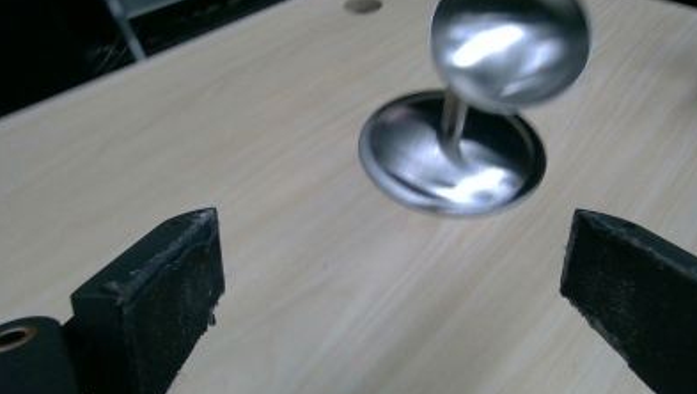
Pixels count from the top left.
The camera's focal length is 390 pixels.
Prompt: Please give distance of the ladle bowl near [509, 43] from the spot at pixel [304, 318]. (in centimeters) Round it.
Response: The 3D distance between the ladle bowl near [509, 43] and the spot at pixel [304, 318] comes to 21 centimeters.

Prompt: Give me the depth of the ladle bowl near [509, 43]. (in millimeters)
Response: The ladle bowl near [509, 43] appears at a camera distance of 231 millimeters.

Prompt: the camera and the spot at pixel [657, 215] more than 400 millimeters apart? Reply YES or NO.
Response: NO

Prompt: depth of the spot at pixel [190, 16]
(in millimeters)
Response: Relative to the camera, the spot at pixel [190, 16] sits at a depth of 2031 millimeters.

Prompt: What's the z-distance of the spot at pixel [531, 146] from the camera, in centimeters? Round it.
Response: From the lens, the spot at pixel [531, 146] is about 30 centimeters away.

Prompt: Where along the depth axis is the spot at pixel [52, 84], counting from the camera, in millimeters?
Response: Relative to the camera, the spot at pixel [52, 84] sits at a depth of 1064 millimeters.

